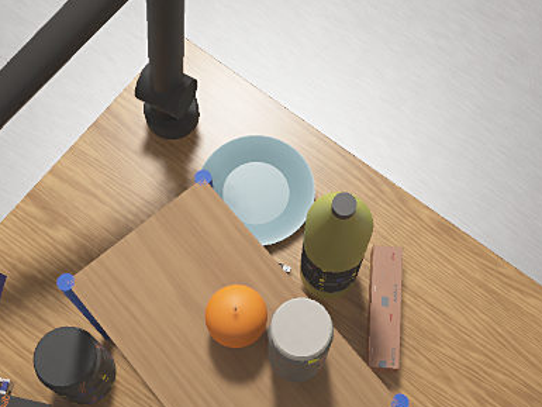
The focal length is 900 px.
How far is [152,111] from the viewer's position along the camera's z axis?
1424 millimetres

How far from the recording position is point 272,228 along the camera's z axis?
1.386 m

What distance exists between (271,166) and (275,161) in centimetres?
1.1

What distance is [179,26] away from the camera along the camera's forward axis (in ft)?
3.992

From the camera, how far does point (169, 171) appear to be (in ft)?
4.686

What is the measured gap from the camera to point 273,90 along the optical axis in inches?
85.55

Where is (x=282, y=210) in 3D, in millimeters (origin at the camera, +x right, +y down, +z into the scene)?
(18, 11, 1403)

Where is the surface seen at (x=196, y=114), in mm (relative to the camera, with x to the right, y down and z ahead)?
(-117, -140, 1426)

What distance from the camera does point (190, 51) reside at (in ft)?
4.917

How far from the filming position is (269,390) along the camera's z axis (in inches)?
39.97

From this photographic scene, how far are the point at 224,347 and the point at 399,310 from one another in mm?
373

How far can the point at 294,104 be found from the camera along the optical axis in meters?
2.161

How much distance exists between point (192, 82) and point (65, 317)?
395mm

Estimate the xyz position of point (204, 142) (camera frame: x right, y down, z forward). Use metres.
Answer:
(-0.105, -0.097, 1.445)

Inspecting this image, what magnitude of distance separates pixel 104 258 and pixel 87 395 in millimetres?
268

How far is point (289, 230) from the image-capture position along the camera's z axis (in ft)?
4.520
